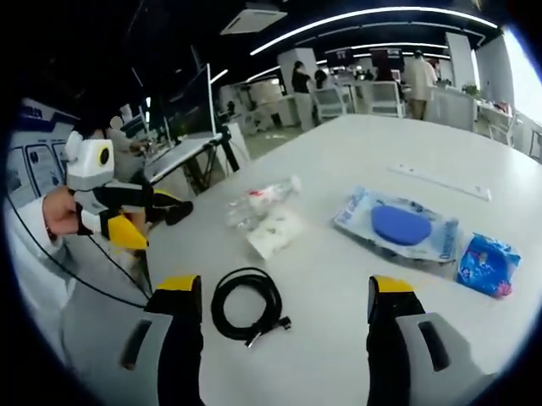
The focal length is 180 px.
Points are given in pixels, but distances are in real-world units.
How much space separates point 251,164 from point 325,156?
267 millimetres

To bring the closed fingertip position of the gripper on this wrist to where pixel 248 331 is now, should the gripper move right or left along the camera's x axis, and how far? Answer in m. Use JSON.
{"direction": "left", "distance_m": 0.051}

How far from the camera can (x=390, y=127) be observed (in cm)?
63.2

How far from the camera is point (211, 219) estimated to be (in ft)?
1.356

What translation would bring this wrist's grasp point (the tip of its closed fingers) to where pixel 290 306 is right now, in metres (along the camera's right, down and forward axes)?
(0.002, 0.085, 0.072)

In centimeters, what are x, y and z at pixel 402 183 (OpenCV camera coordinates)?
(26.8, -3.0, 32.9)

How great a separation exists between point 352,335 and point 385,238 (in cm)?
14.9

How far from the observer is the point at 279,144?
10.374 ft

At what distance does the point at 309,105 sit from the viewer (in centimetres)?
312.9

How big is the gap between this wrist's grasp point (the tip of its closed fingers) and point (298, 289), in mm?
114

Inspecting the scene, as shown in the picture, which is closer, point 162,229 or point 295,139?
point 162,229

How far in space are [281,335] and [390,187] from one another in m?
0.342

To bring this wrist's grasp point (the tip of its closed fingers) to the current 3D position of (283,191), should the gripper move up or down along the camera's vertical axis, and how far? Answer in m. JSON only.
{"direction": "up", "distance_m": 0.067}

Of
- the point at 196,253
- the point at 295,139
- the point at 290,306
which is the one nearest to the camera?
the point at 290,306

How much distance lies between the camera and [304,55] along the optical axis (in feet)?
12.943

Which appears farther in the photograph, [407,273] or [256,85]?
[256,85]

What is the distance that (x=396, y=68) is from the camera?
1.949 m

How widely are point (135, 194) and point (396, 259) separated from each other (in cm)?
39.1

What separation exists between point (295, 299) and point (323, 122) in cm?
300.0

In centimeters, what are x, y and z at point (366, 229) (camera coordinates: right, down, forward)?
(13.6, 5.1, 25.9)

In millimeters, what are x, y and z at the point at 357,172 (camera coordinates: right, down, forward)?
(191, -63, 413)

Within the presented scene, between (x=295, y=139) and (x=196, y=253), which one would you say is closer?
(x=196, y=253)

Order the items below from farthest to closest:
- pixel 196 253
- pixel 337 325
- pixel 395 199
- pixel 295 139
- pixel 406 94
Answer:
pixel 406 94 → pixel 295 139 → pixel 196 253 → pixel 395 199 → pixel 337 325

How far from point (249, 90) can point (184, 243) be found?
17.332ft

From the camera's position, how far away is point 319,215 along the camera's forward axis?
12.97 inches

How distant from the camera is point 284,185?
1.209 ft

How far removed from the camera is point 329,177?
1.411ft
